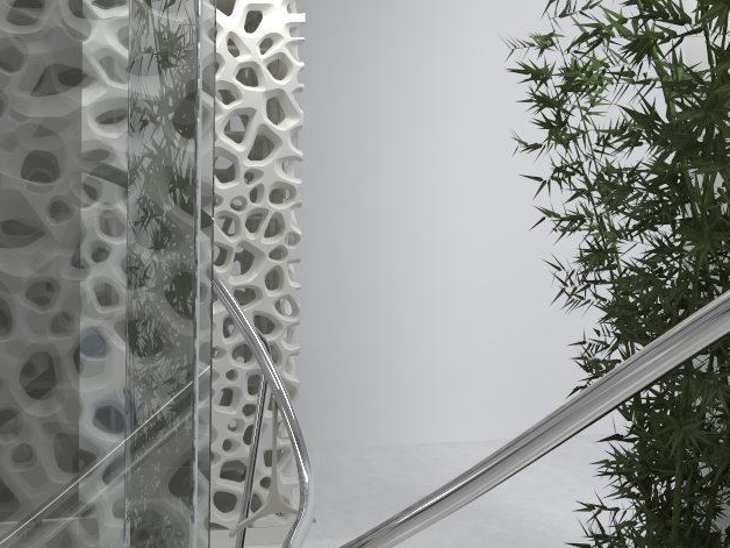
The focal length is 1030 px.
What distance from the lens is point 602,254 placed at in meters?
4.24

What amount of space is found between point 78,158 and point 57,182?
3cm

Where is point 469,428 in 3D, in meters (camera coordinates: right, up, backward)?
(0.87, -1.29, -8.66)

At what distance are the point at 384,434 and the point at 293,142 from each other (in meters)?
3.33

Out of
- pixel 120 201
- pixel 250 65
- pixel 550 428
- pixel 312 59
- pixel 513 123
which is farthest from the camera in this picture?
pixel 513 123

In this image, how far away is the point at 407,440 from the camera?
8.50m

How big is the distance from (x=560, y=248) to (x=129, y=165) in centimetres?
810

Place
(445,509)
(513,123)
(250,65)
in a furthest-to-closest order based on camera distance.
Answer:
(513,123)
(250,65)
(445,509)

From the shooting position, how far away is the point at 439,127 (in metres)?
8.43

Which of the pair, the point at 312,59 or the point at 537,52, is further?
the point at 537,52

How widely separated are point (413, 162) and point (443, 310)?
124 cm

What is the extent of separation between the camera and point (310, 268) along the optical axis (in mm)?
8169

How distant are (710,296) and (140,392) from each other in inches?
126

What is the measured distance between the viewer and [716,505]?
453 centimetres

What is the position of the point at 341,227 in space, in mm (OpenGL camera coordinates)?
(-190, 372, -8223)

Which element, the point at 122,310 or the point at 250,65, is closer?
the point at 122,310

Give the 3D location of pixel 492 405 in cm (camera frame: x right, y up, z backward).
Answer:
(107, -110, -872)

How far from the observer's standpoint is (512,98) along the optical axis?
861 cm

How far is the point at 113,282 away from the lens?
948 mm

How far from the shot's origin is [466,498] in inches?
85.8

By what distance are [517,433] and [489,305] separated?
3.70 ft

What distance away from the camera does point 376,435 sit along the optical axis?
331 inches

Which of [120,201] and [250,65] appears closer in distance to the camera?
[120,201]
